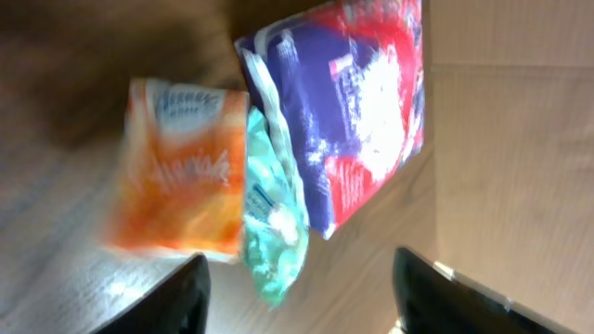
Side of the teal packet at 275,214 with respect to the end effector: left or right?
Left.
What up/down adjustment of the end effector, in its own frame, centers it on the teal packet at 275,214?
3.4 cm down.
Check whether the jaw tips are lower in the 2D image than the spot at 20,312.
No.
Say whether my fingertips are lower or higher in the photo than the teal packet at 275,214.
Lower.
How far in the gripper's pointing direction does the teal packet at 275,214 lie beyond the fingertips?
~8.6 cm.
